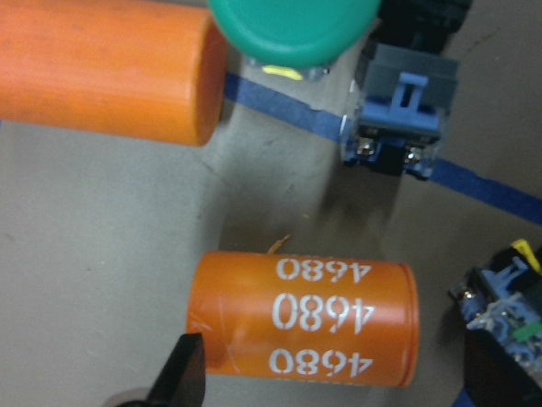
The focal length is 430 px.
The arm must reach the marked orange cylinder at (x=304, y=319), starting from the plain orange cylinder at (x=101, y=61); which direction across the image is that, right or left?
right
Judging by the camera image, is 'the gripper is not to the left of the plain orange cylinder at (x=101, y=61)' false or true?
true
